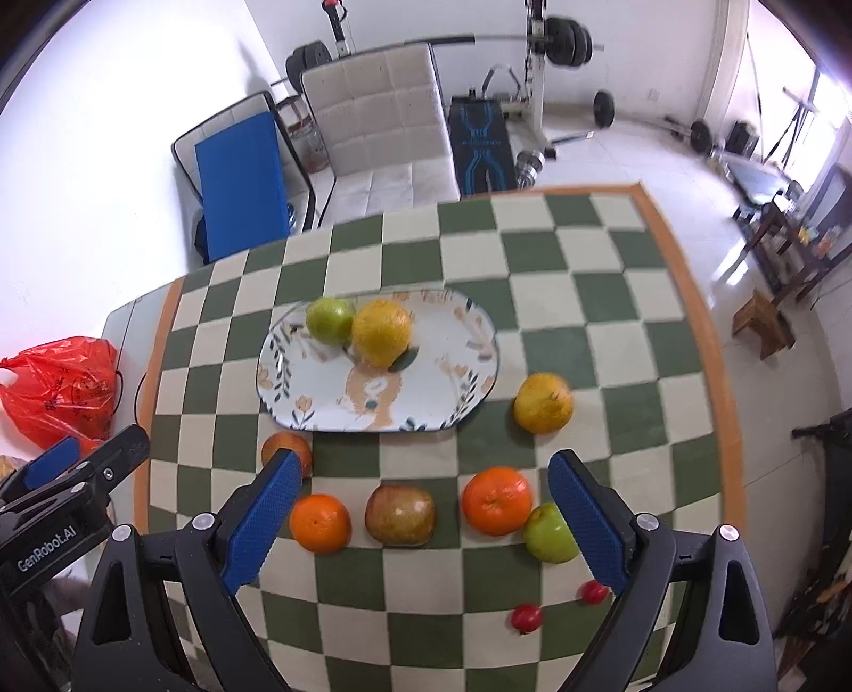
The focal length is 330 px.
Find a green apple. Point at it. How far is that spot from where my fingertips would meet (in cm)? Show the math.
Where the fingertips would meet: pixel (426, 452), depth ≈ 12.9 cm
Green apple: pixel (330, 319), depth ≈ 32.8 cm
Forward = object depth − fingertip depth = 32.8 − 12.9 = 19.9 cm
Right of the fingertips ≈ -9.6 cm
Down from the fingertips ≈ -8.1 cm
Straight-line distance = √(forward² + right² + down²) = √(19.9² + (-9.6)² + (-8.1)²) = 23.5 cm
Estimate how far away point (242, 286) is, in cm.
45.1
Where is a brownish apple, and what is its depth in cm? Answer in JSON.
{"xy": [400, 514], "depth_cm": 25.8}
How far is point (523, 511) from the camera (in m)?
0.25
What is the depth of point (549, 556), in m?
0.23
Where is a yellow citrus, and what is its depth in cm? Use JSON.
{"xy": [382, 333], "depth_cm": 31.0}
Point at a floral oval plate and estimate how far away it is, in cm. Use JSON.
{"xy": [431, 394], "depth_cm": 33.5}
